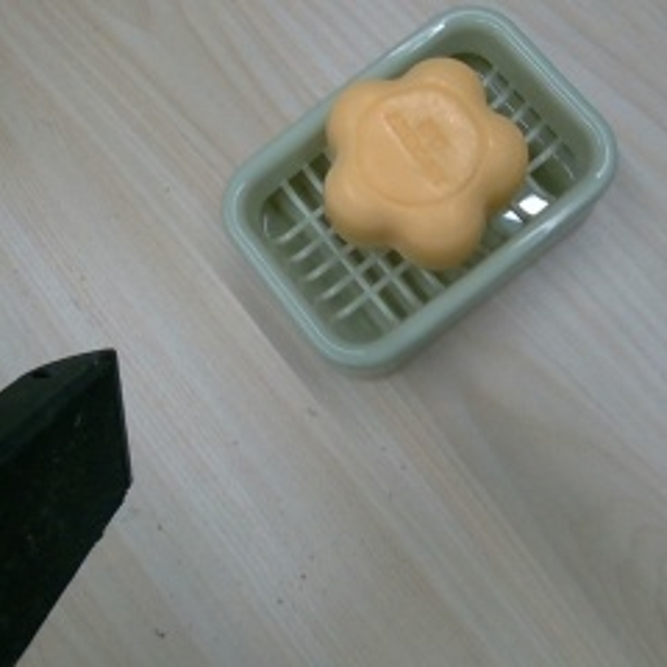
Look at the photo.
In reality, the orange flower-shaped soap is 59 mm wide.
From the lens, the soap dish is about 213 mm away.
